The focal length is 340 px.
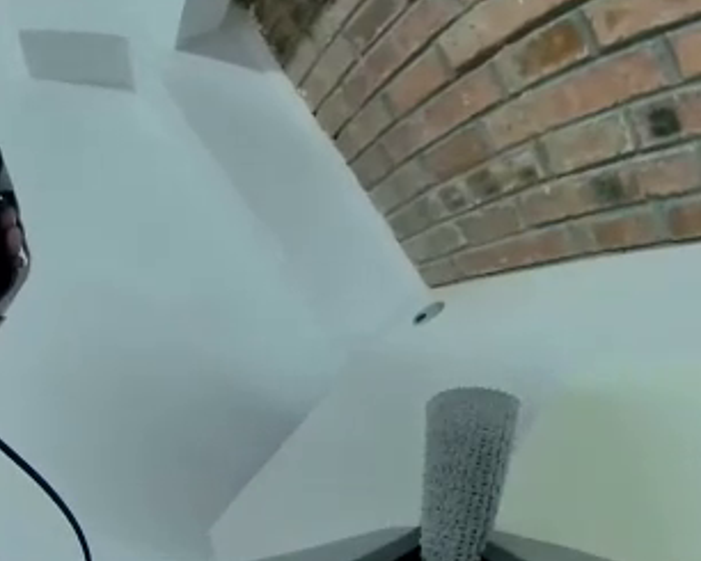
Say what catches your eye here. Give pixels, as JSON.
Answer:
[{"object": "black cable", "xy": [33, 475]}]

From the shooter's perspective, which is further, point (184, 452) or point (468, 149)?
point (184, 452)

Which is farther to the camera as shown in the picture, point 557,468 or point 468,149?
point 468,149

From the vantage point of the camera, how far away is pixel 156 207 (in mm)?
592

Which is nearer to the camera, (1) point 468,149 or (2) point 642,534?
(2) point 642,534

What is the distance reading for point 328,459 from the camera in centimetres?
42.6

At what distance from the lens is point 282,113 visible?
2.215 ft

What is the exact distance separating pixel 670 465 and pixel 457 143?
18.95 inches

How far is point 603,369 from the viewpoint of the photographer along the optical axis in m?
0.244

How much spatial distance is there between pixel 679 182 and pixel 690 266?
0.325ft

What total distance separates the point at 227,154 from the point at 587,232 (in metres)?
0.600

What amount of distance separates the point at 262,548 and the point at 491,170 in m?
0.591

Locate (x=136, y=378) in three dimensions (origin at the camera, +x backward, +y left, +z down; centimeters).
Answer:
(-54.1, 35.8, 14.3)

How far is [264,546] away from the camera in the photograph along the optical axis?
1.162 ft

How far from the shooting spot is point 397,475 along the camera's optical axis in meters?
0.315

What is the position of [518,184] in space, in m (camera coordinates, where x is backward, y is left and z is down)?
(-0.449, -0.226, -0.144)

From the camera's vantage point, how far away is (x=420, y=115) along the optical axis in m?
0.514

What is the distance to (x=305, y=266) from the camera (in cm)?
66.3
